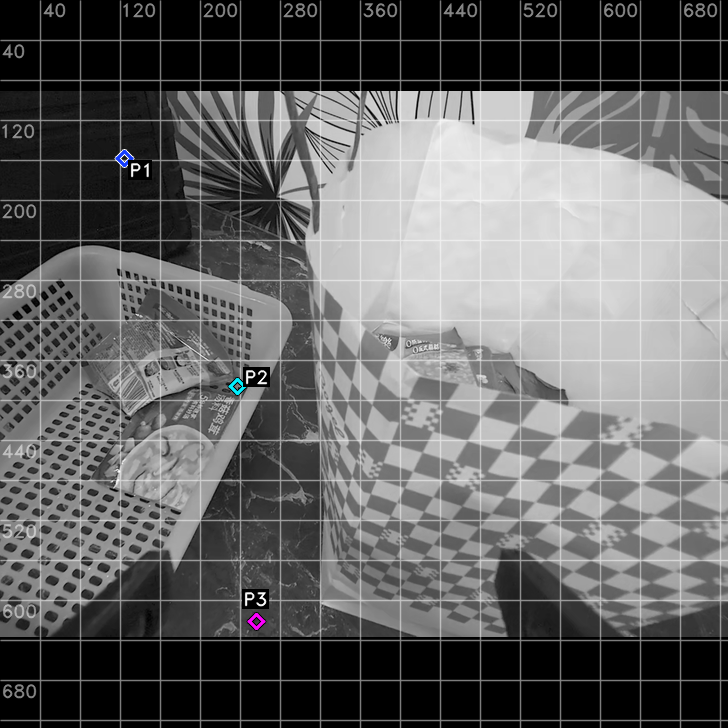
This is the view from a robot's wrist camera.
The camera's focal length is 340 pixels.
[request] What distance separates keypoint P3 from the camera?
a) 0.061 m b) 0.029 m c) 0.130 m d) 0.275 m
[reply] d) 0.275 m
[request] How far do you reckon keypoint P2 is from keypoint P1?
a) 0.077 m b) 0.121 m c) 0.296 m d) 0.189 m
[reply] c) 0.296 m
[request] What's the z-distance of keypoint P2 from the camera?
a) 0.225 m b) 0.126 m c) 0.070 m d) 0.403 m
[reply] d) 0.403 m
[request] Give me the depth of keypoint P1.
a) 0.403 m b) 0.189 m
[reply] a) 0.403 m
